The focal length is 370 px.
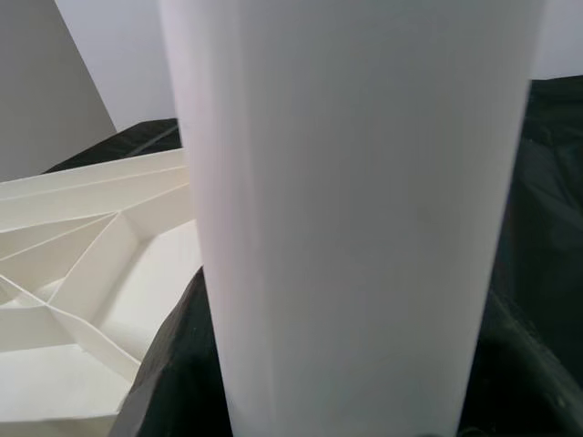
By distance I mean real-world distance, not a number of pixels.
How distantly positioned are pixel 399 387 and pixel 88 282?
247mm

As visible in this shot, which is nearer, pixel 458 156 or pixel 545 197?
pixel 458 156

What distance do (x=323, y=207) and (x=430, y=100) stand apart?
0.058 feet

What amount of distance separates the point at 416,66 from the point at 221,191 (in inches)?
1.12

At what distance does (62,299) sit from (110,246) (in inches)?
2.35

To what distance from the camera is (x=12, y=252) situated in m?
0.28

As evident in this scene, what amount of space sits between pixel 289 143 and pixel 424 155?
0.02 meters

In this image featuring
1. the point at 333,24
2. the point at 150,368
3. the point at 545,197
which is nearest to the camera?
the point at 333,24

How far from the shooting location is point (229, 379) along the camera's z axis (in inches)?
2.27

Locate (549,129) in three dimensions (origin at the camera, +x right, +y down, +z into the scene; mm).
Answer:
(255, -84, 364)

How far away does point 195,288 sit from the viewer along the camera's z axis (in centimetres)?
7.3

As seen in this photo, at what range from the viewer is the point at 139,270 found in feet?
0.94

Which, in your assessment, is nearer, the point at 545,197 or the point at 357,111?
the point at 357,111

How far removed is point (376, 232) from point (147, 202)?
287 millimetres

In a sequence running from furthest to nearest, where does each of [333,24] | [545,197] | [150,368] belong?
1. [545,197]
2. [150,368]
3. [333,24]

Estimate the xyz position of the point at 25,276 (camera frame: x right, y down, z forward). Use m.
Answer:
(-0.191, 0.044, 0.262)

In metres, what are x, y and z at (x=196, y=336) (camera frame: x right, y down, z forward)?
(-0.016, 0.021, 0.062)

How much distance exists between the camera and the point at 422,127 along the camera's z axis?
0.142 feet

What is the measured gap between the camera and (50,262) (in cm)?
27.0

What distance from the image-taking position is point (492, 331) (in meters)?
0.06

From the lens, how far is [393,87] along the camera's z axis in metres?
0.04

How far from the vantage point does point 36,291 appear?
0.867ft

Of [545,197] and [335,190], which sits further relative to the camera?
[545,197]
